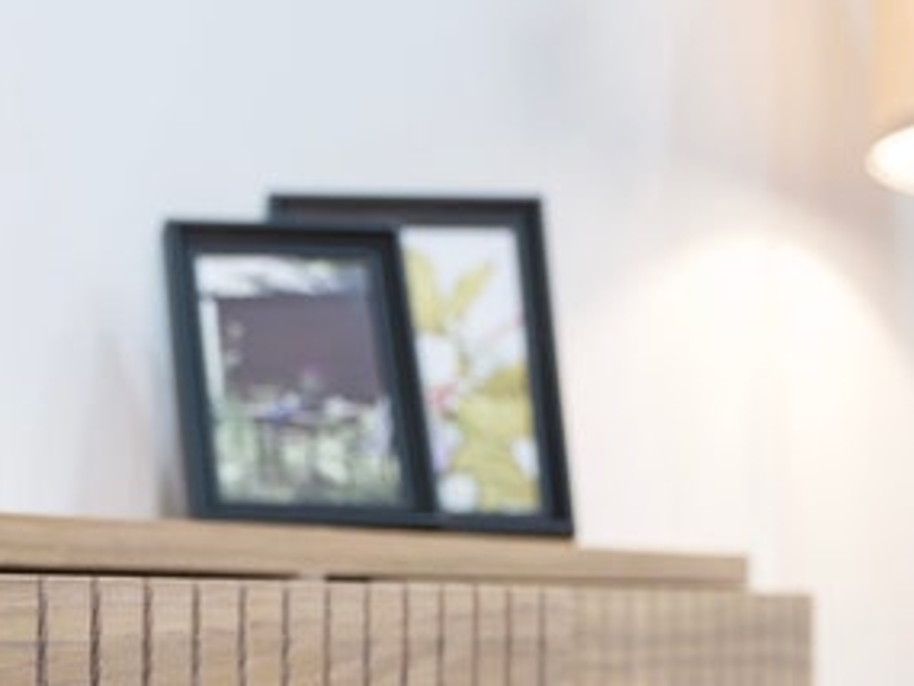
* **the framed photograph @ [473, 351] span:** 0.20 m.
